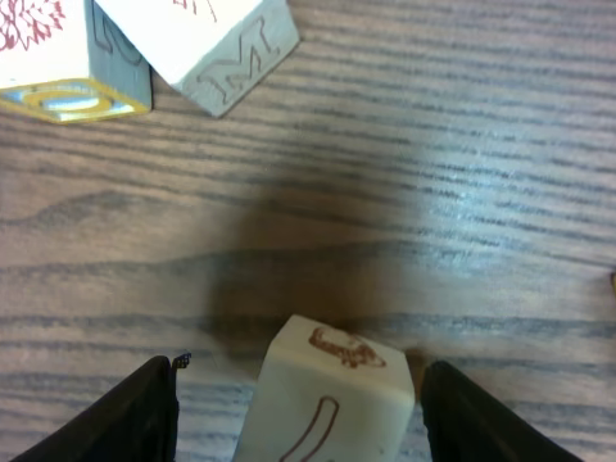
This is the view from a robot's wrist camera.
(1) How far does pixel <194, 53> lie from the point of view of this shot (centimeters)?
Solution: around 8.4 cm
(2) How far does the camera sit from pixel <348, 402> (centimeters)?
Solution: around 8.0 cm
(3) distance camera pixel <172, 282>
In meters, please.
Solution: around 0.117 m
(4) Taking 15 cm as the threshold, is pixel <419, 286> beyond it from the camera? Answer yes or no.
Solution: no
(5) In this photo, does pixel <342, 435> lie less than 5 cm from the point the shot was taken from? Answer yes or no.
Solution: no
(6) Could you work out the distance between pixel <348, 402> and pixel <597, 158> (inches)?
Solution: around 3.3 in
